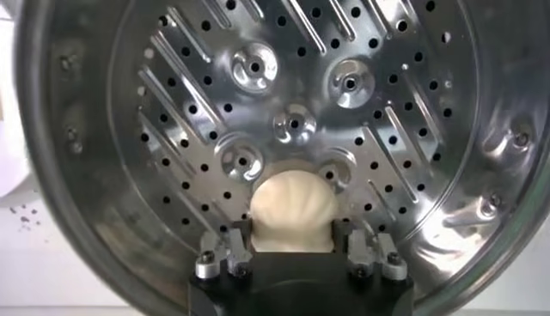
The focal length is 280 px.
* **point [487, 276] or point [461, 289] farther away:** point [461, 289]
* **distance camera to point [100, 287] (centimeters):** 45.3
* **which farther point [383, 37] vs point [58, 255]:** point [58, 255]
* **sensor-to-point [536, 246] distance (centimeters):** 44.5
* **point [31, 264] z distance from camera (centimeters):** 43.4
